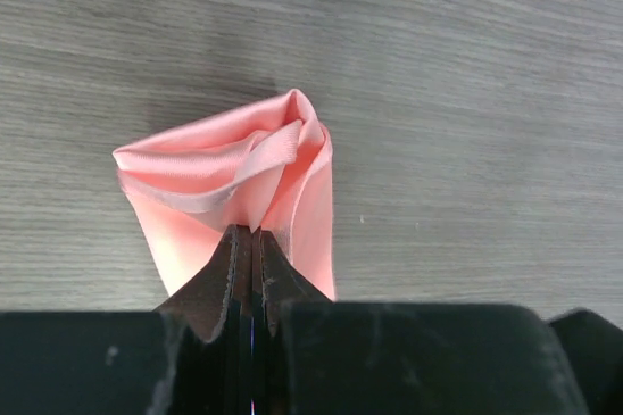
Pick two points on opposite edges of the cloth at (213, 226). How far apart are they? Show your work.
Real size ≈ 7.0 cm
Endpoints: (150, 247), (330, 188)
Size in pixels = √((330 - 150)² + (247 - 188)²) = 189 px
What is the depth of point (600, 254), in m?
0.29
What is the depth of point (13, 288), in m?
0.18
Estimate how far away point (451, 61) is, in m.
0.20
